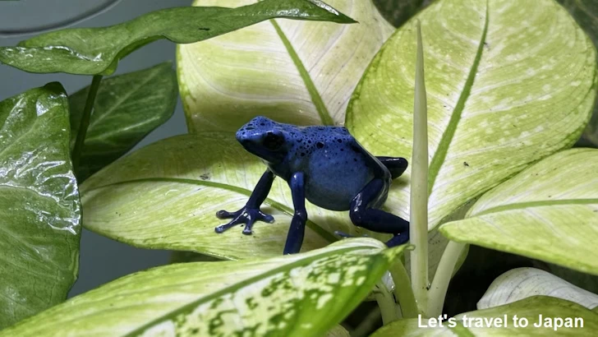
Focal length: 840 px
Question: In this image, is the blue poison dart frog @ <319, 177> over 30 centimeters away from the camera?
Answer: nope

Question: Now find how far the blue poison dart frog @ <319, 177> is from the spot at pixel <257, 46>. Give it in cm. Roughly is fine. Reply in plain English.
Answer: The straight-line distance between the spot at pixel <257, 46> and the blue poison dart frog @ <319, 177> is 5 centimeters.

Question: Based on this photo, what's the distance between the spot at pixel <521, 108> and the green leaf @ <122, 114>? Give it in cm. Roughly is fine. Reply in plain English.
Answer: The real-world distance between the spot at pixel <521, 108> and the green leaf @ <122, 114> is approximately 10 centimeters.

Question: what depth is the green leaf @ <122, 114> at
Give it in cm. Roughly is fine. Reply in plain English.
Answer: The green leaf @ <122, 114> has a depth from the camera of 22 centimeters.

Question: Say the depth of the spot at pixel <310, 88>. Give it in cm. Roughly is fine. Reply in plain English.
Answer: Measured from the camera, the spot at pixel <310, 88> is 20 centimeters away.

Question: Can you measure the spot at pixel <310, 88> to the spot at pixel <511, 65>? Give it in cm. Roughly is fine. Reply in plain English.
Answer: The estimated distance from the spot at pixel <511, 65> to the spot at pixel <310, 88> is 5 centimeters.

Question: Depth-wise, which is further back, the spot at pixel <521, 108> or the spot at pixel <257, 46>? Reply in plain English.
Answer: Measured from the camera, the farther of the spot at pixel <521, 108> and the spot at pixel <257, 46> is the spot at pixel <257, 46>.

Question: Would you say the spot at pixel <511, 65> lies more than 12 centimeters from where the camera is?
Answer: yep

